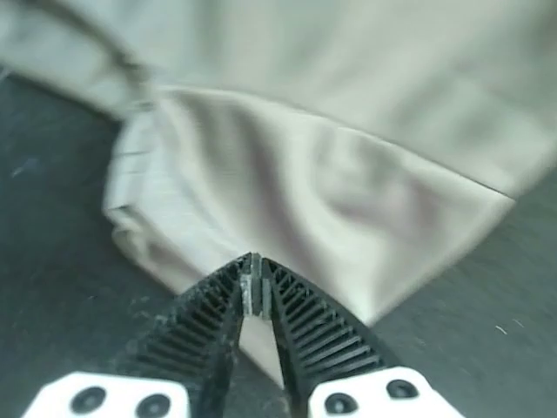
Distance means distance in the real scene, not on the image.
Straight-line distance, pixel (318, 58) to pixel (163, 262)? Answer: around 9.9 cm
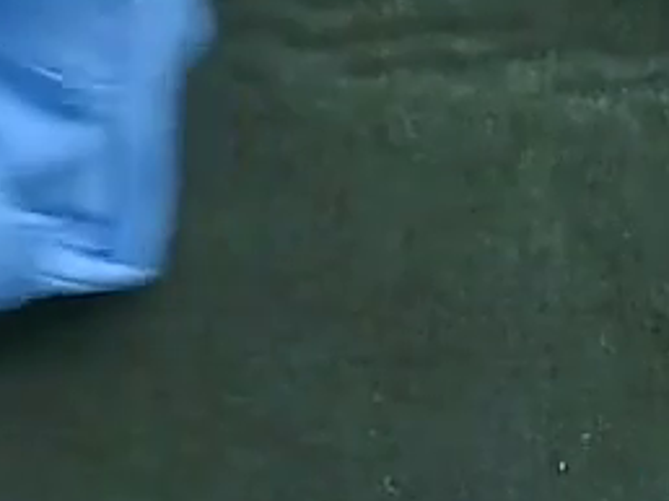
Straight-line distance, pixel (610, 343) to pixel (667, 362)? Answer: around 1.3 cm
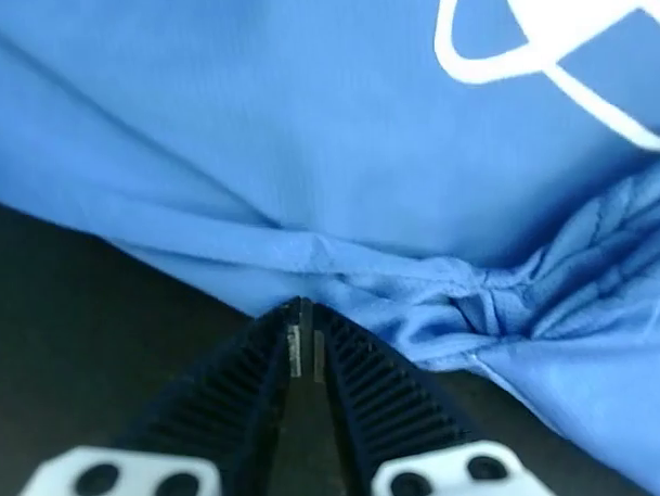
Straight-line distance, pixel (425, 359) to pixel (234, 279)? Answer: around 5.6 cm
